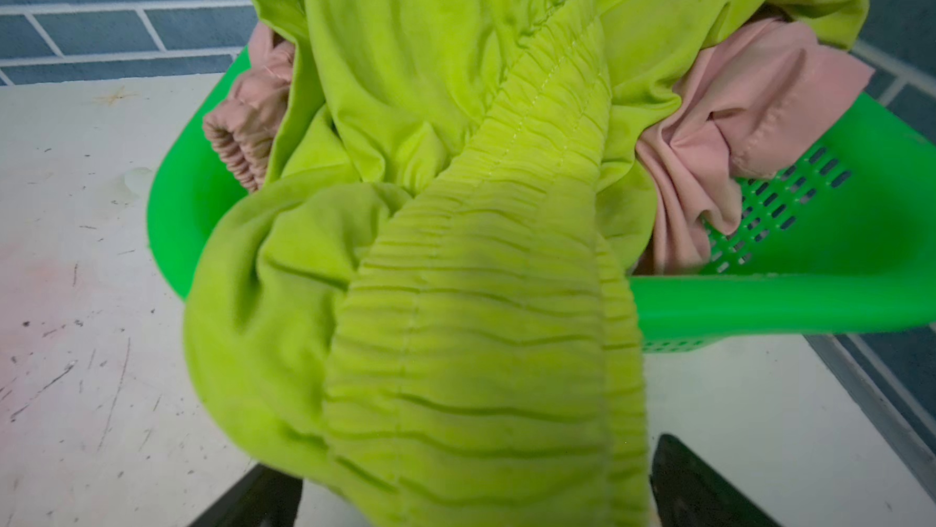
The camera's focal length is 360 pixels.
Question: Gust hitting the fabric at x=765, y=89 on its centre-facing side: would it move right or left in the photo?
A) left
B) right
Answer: B) right

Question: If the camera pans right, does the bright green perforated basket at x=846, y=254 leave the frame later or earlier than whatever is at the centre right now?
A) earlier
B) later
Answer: B) later

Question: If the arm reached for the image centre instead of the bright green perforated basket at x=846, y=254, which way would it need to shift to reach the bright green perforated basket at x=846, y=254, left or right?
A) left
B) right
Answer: B) right

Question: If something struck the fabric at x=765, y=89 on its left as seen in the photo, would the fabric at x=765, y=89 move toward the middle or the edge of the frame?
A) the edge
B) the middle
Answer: A) the edge

